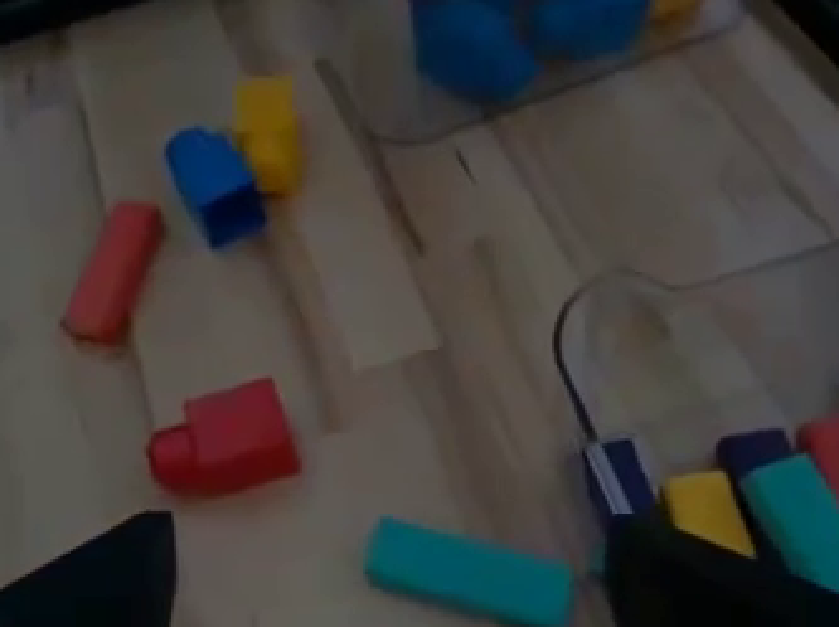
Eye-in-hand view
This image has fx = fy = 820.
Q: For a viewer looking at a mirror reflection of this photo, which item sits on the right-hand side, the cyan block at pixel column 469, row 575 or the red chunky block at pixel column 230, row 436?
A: the red chunky block
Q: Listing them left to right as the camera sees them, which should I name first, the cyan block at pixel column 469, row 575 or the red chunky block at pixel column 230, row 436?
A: the red chunky block
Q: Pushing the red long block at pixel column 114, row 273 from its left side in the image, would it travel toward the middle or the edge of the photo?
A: the middle
